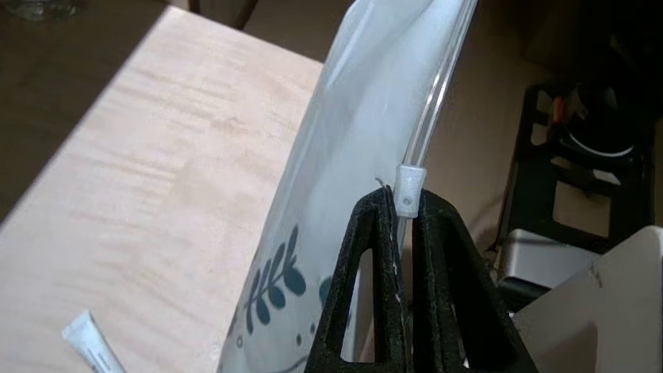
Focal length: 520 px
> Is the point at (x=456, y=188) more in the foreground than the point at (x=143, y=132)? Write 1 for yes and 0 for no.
0
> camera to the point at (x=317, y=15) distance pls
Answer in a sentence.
It's roughly 139.7cm from the lens.
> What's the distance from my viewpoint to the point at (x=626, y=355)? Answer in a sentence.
I'd estimate 22.0cm.
